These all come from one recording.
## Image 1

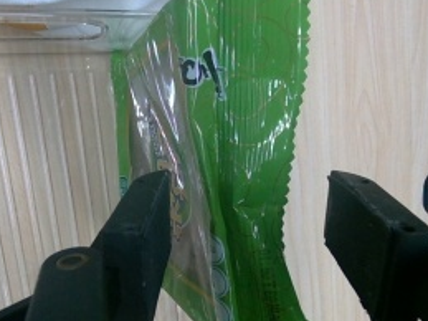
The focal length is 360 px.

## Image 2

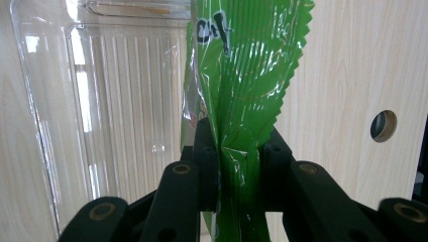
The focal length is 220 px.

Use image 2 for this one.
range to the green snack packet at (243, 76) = 7.1 cm.
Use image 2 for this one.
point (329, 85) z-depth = 28.3 cm.
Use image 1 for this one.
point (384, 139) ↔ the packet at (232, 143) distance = 24.3 cm.
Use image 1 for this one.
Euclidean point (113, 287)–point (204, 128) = 4.0 cm.
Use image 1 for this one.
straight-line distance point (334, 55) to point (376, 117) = 6.2 cm.
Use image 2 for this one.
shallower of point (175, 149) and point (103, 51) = Point (103, 51).
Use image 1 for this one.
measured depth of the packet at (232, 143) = 8.7 cm.
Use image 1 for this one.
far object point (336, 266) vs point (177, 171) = Point (336, 266).
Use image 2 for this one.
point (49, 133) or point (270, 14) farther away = Point (49, 133).
